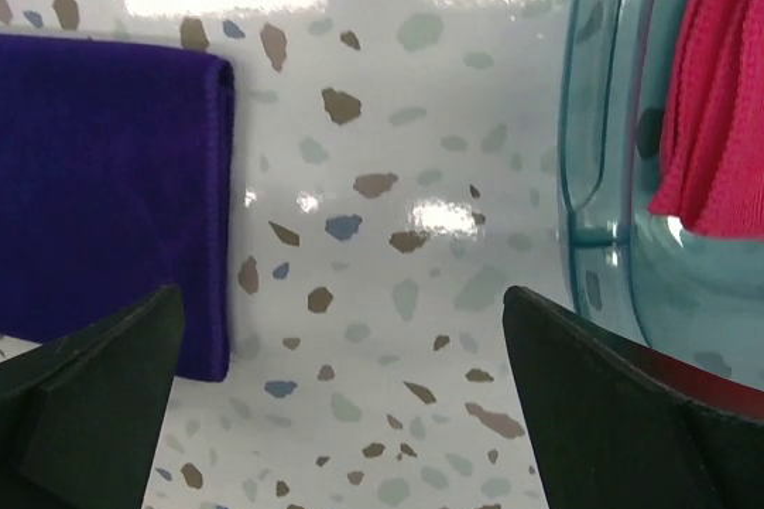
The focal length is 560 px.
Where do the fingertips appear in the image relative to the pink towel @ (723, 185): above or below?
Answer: below
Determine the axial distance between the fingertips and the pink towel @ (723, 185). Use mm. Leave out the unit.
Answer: 56
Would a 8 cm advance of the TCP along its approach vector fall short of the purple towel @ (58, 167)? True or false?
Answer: true
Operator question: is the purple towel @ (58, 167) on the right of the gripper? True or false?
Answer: false
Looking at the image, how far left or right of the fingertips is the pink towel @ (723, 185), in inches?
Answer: 5.3 right
